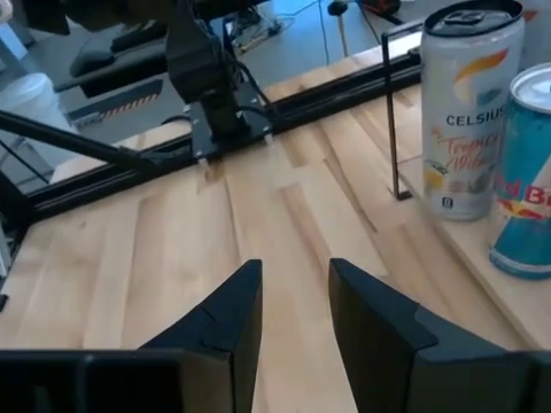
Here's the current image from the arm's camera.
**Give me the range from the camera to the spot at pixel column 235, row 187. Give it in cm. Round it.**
51 centimeters

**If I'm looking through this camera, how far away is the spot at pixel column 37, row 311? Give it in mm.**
437 millimeters

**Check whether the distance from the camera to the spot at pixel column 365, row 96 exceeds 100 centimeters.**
No

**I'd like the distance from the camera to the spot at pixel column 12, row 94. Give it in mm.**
2171 millimeters

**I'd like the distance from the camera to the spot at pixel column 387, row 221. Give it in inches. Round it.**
16 inches

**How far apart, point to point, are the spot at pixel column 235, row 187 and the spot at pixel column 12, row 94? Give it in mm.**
2346 millimeters

